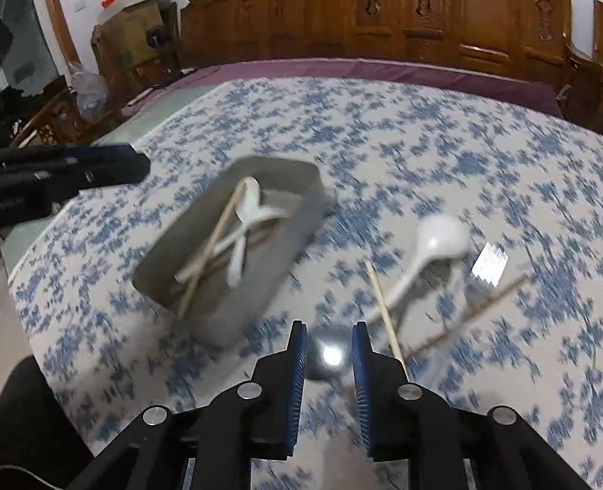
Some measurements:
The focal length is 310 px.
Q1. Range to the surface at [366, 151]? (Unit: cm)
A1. The surface at [366, 151] sits about 42.5 cm away.

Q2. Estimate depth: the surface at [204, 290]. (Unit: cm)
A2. 30.8 cm, roughly.

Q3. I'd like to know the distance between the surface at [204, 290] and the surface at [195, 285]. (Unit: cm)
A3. 1.1 cm or so.

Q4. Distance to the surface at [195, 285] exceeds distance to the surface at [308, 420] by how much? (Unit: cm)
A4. 10.2 cm.

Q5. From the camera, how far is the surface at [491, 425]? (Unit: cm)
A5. 5.7 cm from the camera.

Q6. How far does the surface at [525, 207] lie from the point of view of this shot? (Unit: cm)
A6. It's about 29.8 cm away.

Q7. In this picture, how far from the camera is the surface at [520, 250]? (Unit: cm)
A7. 26.3 cm.

